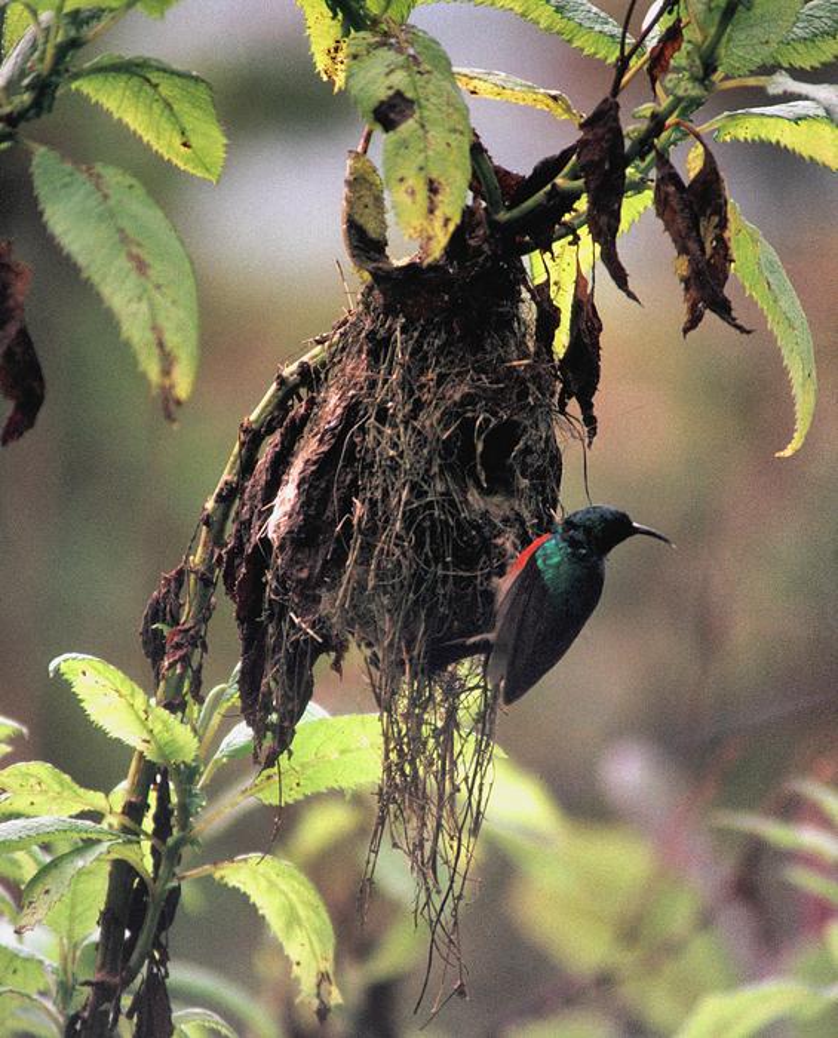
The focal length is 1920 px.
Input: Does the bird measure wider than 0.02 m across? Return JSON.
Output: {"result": true}
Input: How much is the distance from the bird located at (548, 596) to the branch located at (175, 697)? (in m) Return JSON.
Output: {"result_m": 0.153}
